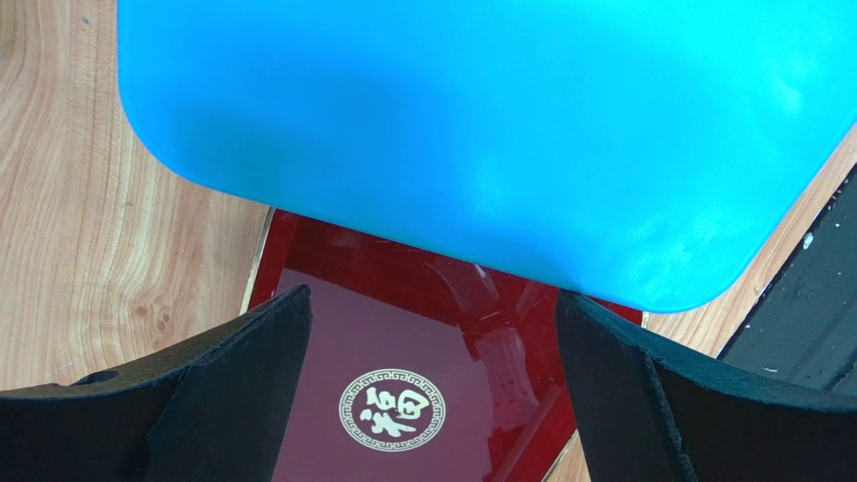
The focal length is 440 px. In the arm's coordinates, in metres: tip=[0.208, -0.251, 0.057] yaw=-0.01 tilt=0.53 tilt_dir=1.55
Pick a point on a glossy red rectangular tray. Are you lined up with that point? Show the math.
Glossy red rectangular tray: pixel (432, 404)
Going straight down, the gripper lands at: (432, 251)
Gap right in the image ~ 0.001 m
Gap up in the image ~ -0.086 m
Image right, in the arm's axes = (cos(yaw), sin(yaw)) = (cos(-0.01), sin(-0.01)) = (1.000, -0.010)
Image up, in the arm's axes = (-sin(yaw), cos(yaw)) = (0.010, 1.000)
Move = gap right * image right + gap up * image up = 0.001 * (1.000, -0.010) + (-0.086) * (0.010, 1.000) = (0.000, -0.086) m
Goal = tip + move = (0.208, -0.251) + (0.000, -0.086) = (0.208, -0.337) m
Distance to move = sqrt(0.000**2 + (-0.086)**2) = 0.086 m
Lined up (within 0.02 m)? 0.086 >= 0.02, so no
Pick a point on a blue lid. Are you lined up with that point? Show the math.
Blue lid: pixel (581, 142)
Going straight down, the gripper lands at: (432, 251)
Gap right in the image ~ 0.038 m
Gap up in the image ~ 0.055 m
Image right, in the arm's axes = (cos(yaw), sin(yaw)) = (cos(-0.01), sin(-0.01)) = (1.000, -0.010)
Image up, in the arm's axes = (-sin(yaw), cos(yaw)) = (0.010, 1.000)
Move = gap right * image right + gap up * image up = 0.038 * (1.000, -0.010) + 0.055 * (0.010, 1.000) = (0.039, 0.055) m
Goal = tip + move = (0.208, -0.251) + (0.039, 0.055) = (0.247, -0.196) m
Distance to move = sqrt(0.039**2 + 0.055**2) = 0.067 m
Lined up (within 0.02 m)? 0.067 >= 0.02, so no
